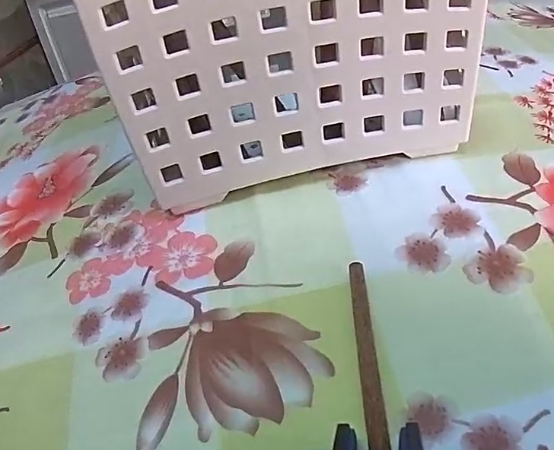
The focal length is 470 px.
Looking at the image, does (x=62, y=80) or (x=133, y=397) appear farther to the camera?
(x=62, y=80)

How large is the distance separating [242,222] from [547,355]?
0.421 feet

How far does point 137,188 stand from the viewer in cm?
23.2

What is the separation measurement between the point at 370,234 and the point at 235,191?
67mm

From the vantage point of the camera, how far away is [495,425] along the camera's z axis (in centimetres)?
11.5

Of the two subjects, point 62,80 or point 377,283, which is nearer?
point 377,283

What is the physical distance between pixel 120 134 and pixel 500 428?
259 mm

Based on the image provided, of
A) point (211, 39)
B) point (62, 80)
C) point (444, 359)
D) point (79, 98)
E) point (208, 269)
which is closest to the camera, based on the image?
point (444, 359)

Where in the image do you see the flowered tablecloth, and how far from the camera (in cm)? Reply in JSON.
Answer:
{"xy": [259, 251], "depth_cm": 18.2}

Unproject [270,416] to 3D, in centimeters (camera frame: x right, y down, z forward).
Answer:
(-0.3, 5.7, 13.3)

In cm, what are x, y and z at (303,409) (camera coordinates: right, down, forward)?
(0.7, 5.4, 13.2)

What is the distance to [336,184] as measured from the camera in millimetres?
203

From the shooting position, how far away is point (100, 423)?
0.142 metres

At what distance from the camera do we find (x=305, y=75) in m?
0.171

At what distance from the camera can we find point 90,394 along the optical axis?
5.96 inches

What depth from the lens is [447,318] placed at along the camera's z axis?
14.5 centimetres

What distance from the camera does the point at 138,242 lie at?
202 mm

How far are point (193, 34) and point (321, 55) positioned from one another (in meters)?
0.048
